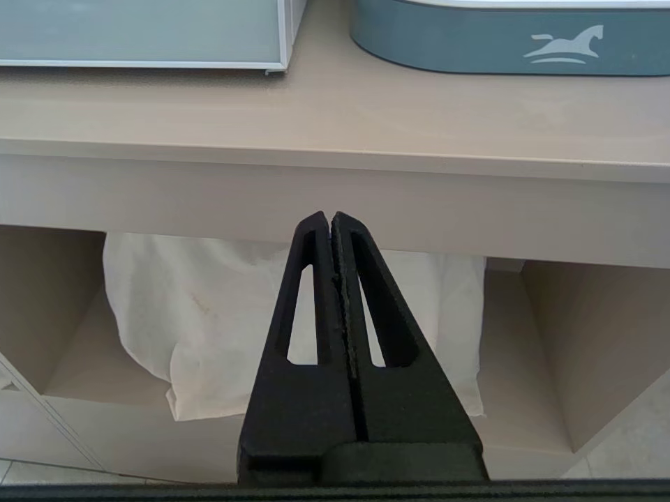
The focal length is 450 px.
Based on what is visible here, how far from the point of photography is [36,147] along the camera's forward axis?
1.049ft

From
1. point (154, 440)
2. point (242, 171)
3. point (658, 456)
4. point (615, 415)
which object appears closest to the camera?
point (242, 171)

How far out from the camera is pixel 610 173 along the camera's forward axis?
12.58 inches

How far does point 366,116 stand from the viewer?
347 millimetres

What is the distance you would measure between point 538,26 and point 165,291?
0.509 m

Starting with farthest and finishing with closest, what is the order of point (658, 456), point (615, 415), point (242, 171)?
point (658, 456)
point (615, 415)
point (242, 171)

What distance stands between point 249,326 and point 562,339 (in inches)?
18.79

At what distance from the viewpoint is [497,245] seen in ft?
1.250

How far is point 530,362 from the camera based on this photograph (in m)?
0.763

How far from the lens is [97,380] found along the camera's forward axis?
70.4cm

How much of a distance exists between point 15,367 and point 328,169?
0.596 metres

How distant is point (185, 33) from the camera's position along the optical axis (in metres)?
0.345

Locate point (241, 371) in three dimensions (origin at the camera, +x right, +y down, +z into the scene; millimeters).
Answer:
(-139, 177, 658)

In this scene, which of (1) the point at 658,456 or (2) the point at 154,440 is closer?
(2) the point at 154,440

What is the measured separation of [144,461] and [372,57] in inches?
33.66

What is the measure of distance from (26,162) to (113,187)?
69 mm

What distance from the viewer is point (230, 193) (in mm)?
349

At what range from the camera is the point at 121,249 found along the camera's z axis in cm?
55.6

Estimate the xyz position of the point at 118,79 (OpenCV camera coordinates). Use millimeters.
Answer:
(-188, -149, 376)

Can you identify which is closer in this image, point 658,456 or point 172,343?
point 172,343

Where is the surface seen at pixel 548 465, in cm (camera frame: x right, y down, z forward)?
(31.8, 32.3, 71.0)

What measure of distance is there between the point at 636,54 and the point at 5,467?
1317 millimetres

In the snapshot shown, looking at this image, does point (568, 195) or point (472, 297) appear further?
point (472, 297)
